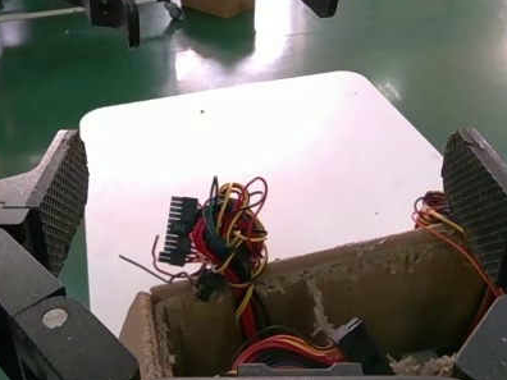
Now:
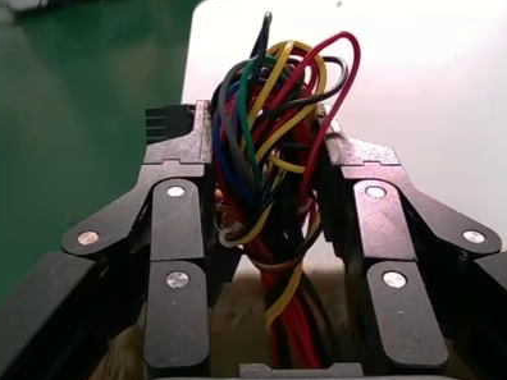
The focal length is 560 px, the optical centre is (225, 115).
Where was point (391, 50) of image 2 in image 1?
[247, 145]
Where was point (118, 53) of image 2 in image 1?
out of view
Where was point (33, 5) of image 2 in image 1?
out of view
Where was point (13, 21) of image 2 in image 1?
out of view
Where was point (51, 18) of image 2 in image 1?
out of view
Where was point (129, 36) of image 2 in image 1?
out of view
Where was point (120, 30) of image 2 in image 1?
out of view
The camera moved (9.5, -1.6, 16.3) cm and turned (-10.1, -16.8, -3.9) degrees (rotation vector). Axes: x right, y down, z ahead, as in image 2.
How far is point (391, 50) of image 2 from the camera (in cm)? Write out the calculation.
Match in image 1: (247, 145)
Lens distortion: small
Corrected for the turn = (247, 145) rotated by (10.1, 16.8, 3.9) degrees = (421, 52)
Disparity in x = 421 - 391 = 30 px
Pixels from centre = 421 - 225 = 196 px
Depth = (focal length · move right - pixels from centre · move ahead) / disparity = (560 · 9.5 - 196 · 16.3) / 30 = (5320 - 3194.8) / 30 = 2125.2 / 30 = 70.8 cm
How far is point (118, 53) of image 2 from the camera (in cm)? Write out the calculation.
Match in image 1: out of view, so can't triangulate
Depth ≈ 208.8 cm
